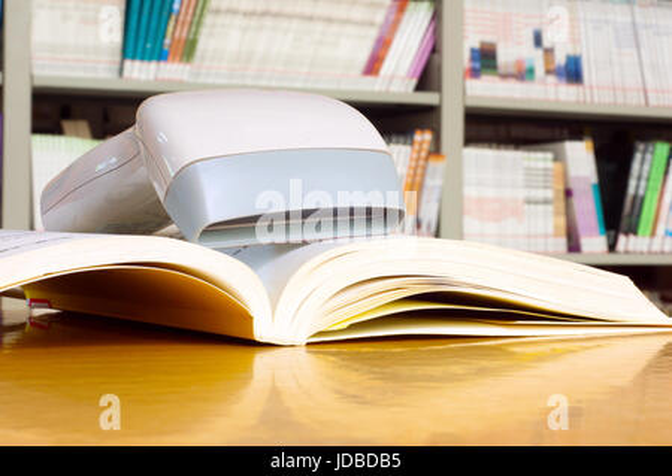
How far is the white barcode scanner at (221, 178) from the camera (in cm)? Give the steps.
Opposite edges: (40, 194), (403, 194)
Actual span: about 29.8 cm
Span in the image = 403 - 40 = 363 px
Focal length: about 870 px
Depth = focal length * actual span / span in the image = 870 * 29.8 / 363 = 71.4 cm
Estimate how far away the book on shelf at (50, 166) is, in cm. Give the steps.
Opposite edges: (95, 139), (34, 228)
Actual span: about 21.1 cm
Span in the image = sqrt((95 - 34)^2 + (228 - 139)^2) = 108 px
Depth = focal length * actual span / span in the image = 870 * 21.1 / 108 = 170.0 cm
